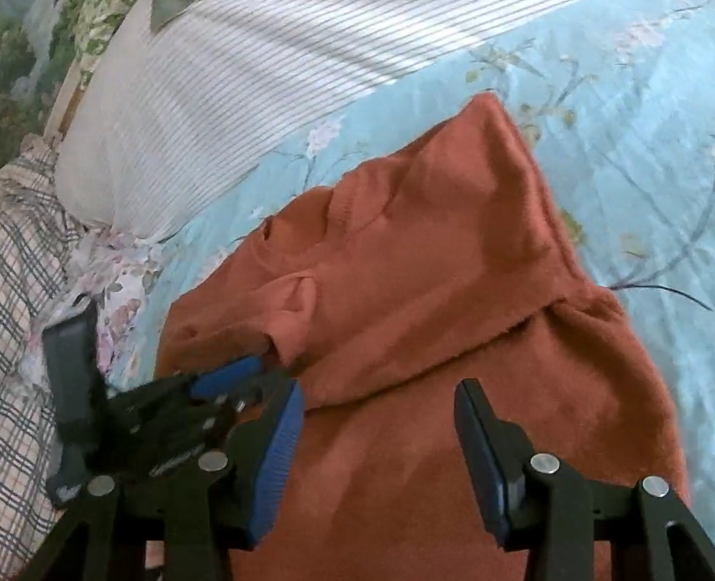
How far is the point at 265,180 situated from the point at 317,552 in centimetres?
47.4

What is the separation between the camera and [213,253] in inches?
21.33

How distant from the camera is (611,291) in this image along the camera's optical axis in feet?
0.48

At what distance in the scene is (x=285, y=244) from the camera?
0.40m

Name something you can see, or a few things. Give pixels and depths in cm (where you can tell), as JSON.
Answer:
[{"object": "pillow", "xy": [349, 23], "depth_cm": 39.3}, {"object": "folded sleeve", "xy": [292, 315]}]

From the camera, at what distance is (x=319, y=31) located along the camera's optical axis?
1.328ft

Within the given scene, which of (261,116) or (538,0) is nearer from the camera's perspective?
(538,0)

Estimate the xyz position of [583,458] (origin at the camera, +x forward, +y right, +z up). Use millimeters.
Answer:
(114, 80, -60)

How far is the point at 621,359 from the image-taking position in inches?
4.87

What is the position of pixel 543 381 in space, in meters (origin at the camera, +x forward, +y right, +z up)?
(0.143, 0.075, -0.037)

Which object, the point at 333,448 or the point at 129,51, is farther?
the point at 129,51

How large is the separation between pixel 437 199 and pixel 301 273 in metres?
0.14

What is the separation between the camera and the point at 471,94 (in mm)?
333

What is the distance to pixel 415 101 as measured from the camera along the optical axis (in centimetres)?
39.6

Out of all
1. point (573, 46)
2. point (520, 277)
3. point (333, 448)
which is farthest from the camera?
point (573, 46)

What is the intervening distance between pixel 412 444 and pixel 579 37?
36.7cm

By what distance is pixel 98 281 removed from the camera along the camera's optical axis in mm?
686

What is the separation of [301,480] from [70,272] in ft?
2.69
